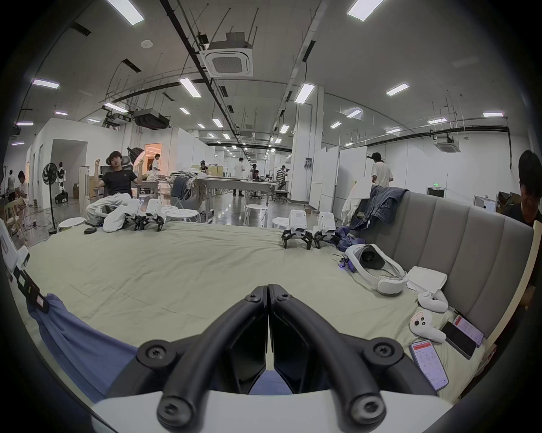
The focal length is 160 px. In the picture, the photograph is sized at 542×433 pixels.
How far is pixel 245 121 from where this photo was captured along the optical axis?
7.034 metres

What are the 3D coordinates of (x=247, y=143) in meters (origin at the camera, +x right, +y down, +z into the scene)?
(-1.145, -3.557, 7.153)

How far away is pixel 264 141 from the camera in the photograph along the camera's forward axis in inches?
283.01

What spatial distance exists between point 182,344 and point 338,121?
27.585 feet

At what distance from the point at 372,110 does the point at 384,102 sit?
1.126m

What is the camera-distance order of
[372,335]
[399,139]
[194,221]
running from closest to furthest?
[372,335], [194,221], [399,139]

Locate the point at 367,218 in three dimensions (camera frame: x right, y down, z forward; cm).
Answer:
(52.0, 0.7, 77.1)

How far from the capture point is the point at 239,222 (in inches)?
122.60

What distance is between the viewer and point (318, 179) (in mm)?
4800

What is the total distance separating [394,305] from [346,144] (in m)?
8.436

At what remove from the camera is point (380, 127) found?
6.058 metres

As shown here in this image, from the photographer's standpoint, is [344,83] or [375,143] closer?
[344,83]

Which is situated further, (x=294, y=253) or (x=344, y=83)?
(x=344, y=83)

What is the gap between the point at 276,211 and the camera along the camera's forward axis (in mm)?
4499

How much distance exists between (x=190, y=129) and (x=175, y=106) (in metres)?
1.466

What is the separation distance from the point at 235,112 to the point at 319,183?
563.6cm

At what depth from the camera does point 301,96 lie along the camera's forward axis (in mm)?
3774

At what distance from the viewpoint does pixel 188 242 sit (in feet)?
2.291

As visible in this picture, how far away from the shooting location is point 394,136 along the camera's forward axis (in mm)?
5840

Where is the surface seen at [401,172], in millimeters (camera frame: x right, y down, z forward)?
(5870, -2026, 5518)

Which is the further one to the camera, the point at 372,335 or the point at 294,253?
the point at 294,253

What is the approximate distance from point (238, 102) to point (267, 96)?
1.424 metres

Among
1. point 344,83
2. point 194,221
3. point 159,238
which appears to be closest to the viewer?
point 159,238
